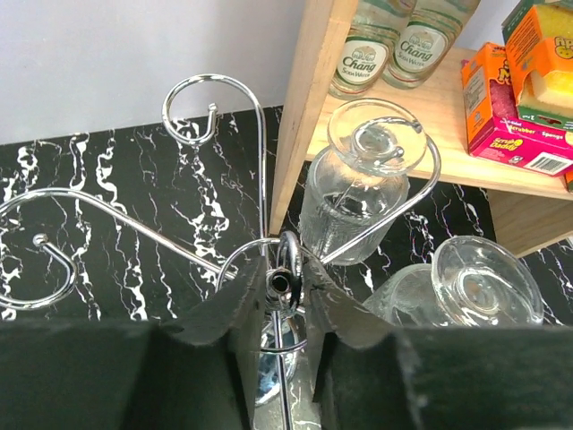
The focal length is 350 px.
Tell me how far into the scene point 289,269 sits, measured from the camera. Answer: Depth: 0.132m.
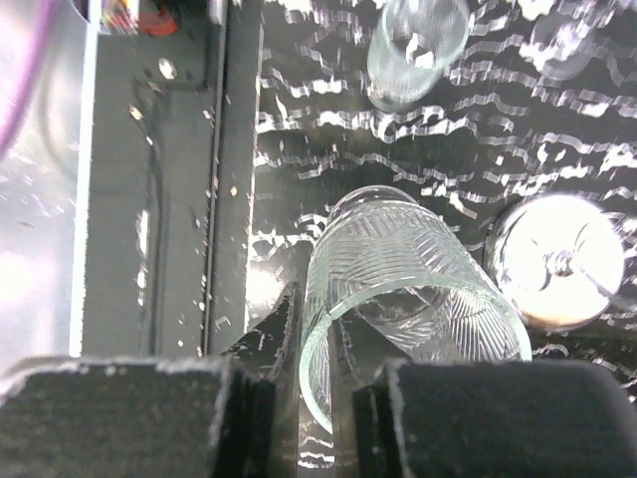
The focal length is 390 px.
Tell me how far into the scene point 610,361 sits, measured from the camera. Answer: Depth: 0.420m.
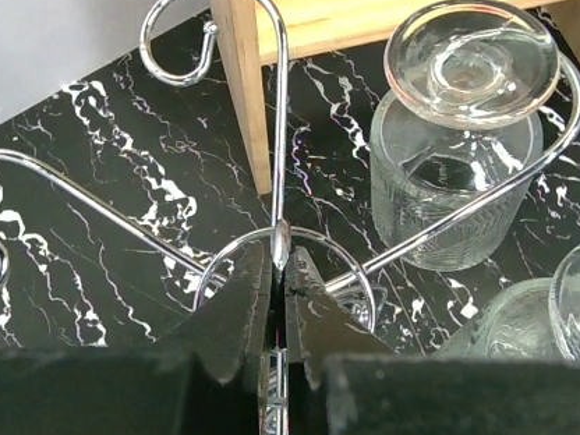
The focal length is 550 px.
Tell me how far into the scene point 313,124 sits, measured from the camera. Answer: Depth: 0.574m.
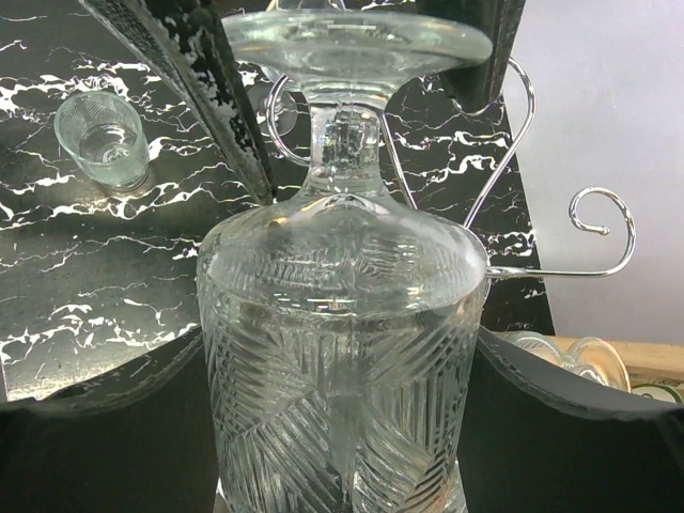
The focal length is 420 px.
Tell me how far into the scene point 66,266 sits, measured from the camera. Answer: Depth: 0.441m.
